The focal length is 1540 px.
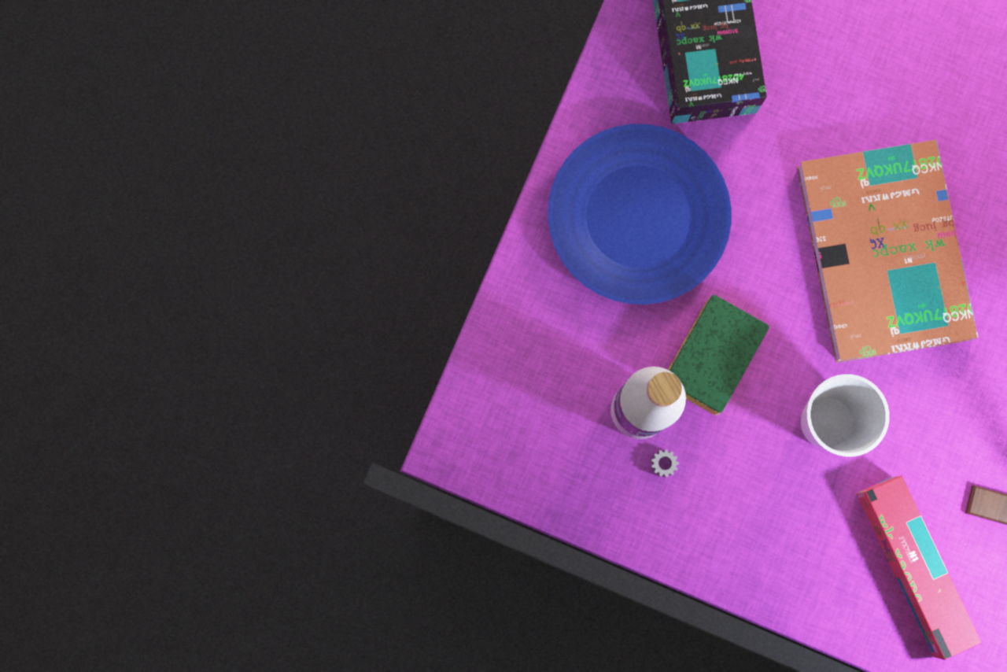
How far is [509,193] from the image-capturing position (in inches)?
101.17

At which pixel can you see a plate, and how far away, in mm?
(639, 214), 1620 mm

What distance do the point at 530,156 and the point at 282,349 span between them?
0.523 metres

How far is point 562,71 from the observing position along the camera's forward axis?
8.525ft

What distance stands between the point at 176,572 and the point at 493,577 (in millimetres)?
512

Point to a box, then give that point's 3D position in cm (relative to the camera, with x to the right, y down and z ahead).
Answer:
(919, 568), at (41.6, 23.3, 154.0)

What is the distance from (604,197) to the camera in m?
1.622

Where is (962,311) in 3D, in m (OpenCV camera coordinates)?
(0.476, -0.026, 1.593)

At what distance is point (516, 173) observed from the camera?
2.574 m

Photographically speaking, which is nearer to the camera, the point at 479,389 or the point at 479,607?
the point at 479,389

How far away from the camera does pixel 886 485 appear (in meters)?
1.550

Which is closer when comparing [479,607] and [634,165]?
[634,165]

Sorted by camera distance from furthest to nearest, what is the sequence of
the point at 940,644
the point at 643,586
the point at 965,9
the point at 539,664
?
the point at 539,664 → the point at 965,9 → the point at 940,644 → the point at 643,586

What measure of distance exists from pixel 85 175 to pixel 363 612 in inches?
33.84

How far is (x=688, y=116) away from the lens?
161.7 centimetres

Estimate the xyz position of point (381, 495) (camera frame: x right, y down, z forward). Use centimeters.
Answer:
(-19.8, 25.9, 250.2)

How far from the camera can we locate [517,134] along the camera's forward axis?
2583mm

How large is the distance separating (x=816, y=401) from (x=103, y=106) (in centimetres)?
147.3

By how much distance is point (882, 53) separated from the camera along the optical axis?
165.1 cm
